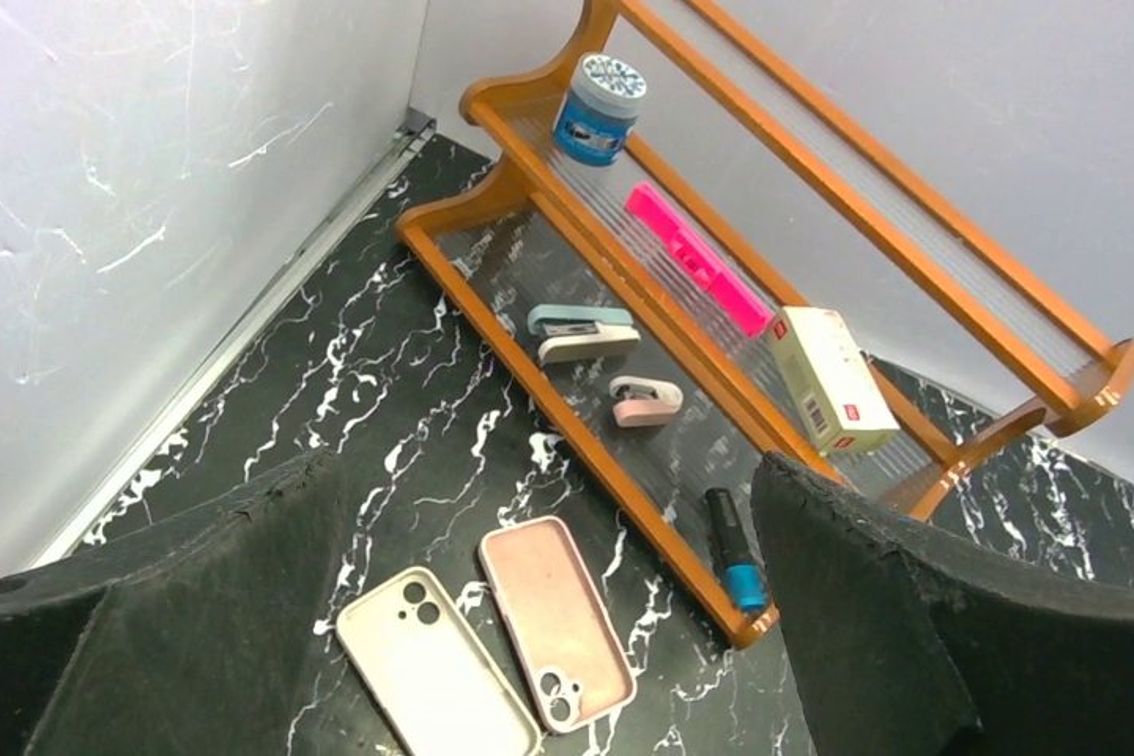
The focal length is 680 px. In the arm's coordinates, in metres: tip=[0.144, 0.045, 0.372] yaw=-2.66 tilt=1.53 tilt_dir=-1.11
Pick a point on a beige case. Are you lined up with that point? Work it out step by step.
Beige case: pixel (430, 662)
Where the gripper would land, going straight down: (354, 745)
Offset right in the picture ≈ 0.042 m
Offset up in the picture ≈ 0.054 m
Picture right, in the arm's axes = (cos(yaw), sin(yaw)) = (cos(-2.66), sin(-2.66)) = (-0.886, -0.463)
Picture up, in the arm's axes = (-sin(yaw), cos(yaw)) = (0.463, -0.886)
Move = offset right * picture right + offset up * picture up = 0.042 * (-0.886, -0.463) + 0.054 * (0.463, -0.886) = (-0.012, -0.067) m
Goal = tip + move = (0.144, 0.045) + (-0.012, -0.067) = (0.132, -0.022) m
Length of the move = sqrt((-0.012)^2 + (-0.067)^2) = 0.068 m
Lined up (within 0.02 m)? 0.068 >= 0.02, so no
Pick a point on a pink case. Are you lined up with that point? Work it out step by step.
Pink case: pixel (558, 619)
Where the gripper would land, going straight down: (354, 745)
Offset right in the picture ≈ 0.132 m
Offset up in the picture ≈ 0.091 m
Picture right, in the arm's axes = (cos(yaw), sin(yaw)) = (cos(-2.66), sin(-2.66)) = (-0.886, -0.463)
Picture up, in the arm's axes = (-sin(yaw), cos(yaw)) = (0.463, -0.886)
Move = offset right * picture right + offset up * picture up = 0.132 * (-0.886, -0.463) + 0.091 * (0.463, -0.886) = (-0.075, -0.142) m
Goal = tip + move = (0.144, 0.045) + (-0.075, -0.142) = (0.069, -0.097) m
Length of the move = sqrt((-0.075)^2 + (-0.142)^2) = 0.161 m
Lined up (within 0.02 m)? 0.161 >= 0.02, so no
